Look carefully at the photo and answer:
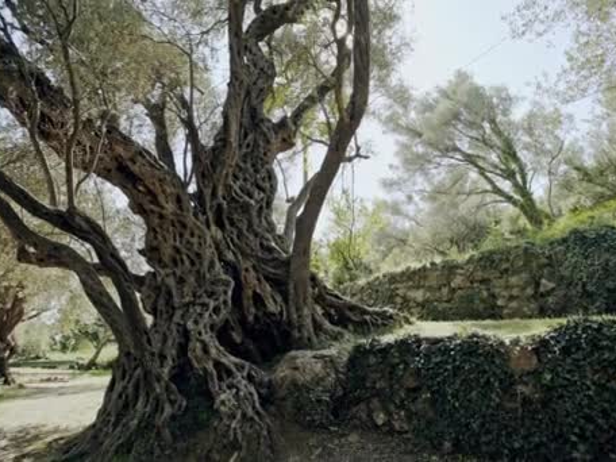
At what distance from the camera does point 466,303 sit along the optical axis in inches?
347

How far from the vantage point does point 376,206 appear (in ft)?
59.6

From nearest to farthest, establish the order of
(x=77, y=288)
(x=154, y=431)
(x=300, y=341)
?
1. (x=154, y=431)
2. (x=300, y=341)
3. (x=77, y=288)

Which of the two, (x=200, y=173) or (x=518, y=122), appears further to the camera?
(x=518, y=122)

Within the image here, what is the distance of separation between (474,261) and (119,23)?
7701mm

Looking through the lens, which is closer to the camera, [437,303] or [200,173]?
[200,173]

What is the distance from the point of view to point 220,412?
4712 mm

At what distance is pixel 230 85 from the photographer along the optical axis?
19.7 feet

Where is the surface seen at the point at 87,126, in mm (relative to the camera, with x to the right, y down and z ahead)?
(-2857, -1355, 5444)

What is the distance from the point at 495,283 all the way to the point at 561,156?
9687 millimetres

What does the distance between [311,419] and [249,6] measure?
8.03 m

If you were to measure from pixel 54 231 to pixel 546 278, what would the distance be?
10.1 meters

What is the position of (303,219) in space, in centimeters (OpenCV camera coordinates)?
(-6, -15, 550)

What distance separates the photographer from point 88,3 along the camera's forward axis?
17.8ft

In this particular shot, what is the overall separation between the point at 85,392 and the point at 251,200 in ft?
30.5

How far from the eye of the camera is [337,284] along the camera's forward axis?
13.6 meters

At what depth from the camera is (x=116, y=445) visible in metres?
4.72

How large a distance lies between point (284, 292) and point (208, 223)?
1.54 m

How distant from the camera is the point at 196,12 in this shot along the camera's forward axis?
24.6ft

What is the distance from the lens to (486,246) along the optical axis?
9.33 m

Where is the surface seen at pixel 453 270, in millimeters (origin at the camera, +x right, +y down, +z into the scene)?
(3186, 873, 9252)

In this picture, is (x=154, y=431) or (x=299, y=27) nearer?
(x=154, y=431)

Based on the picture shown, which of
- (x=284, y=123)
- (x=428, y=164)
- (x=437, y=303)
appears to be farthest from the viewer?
(x=428, y=164)
